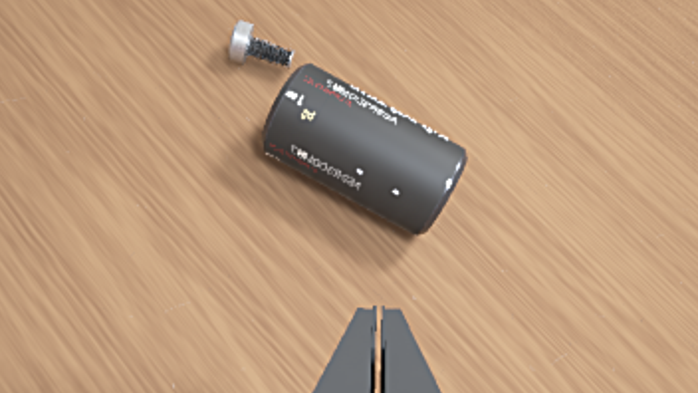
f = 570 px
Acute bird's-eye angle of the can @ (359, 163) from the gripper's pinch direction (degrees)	21
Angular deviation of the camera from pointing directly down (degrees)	40
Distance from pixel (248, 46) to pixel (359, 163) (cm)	14
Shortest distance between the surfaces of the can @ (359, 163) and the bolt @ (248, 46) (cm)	4
